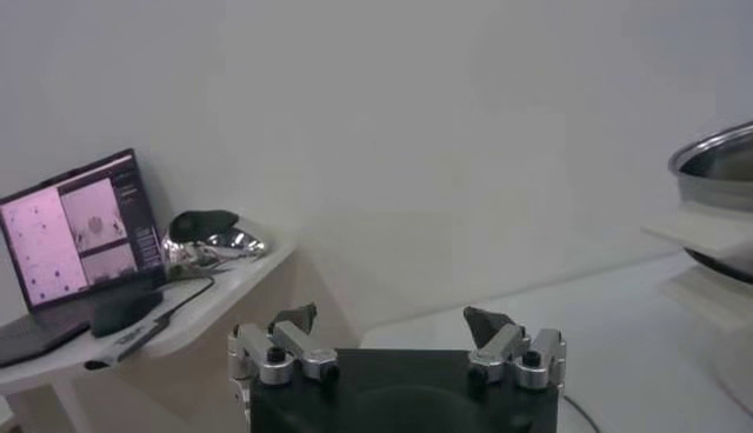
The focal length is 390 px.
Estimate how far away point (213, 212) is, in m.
0.681
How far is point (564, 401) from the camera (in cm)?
41.3
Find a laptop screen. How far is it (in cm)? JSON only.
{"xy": [81, 230], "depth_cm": 77.2}
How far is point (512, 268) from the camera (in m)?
0.673
